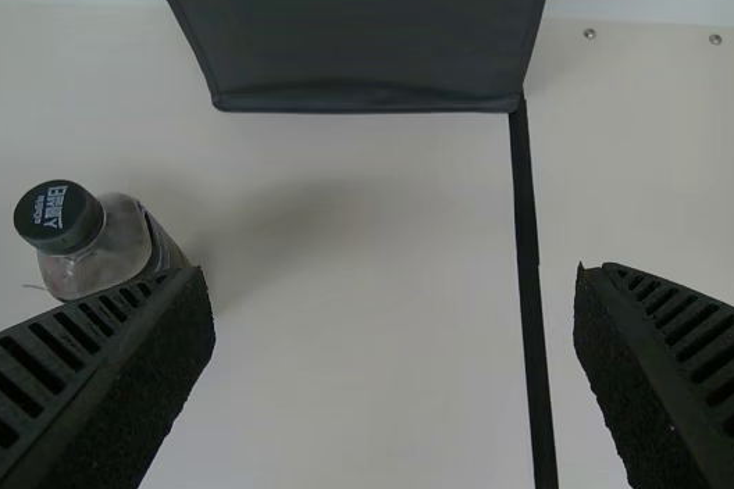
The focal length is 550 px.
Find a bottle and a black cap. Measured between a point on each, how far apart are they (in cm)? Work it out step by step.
Bottle: at (95, 245), depth: about 30.8 cm
Black cap: at (59, 217), depth: about 29.1 cm
Gap across the image: about 1.7 cm
Depth gap = 30.8 - 29.1 = 1.7 cm
Distance = sqrt(gap across the image^2 + depth gap^2) = sqrt(1.7^2 + 1.7^2) = 2.4 cm
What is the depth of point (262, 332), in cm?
43.4
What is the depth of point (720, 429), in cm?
7.0
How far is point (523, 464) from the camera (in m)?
0.402
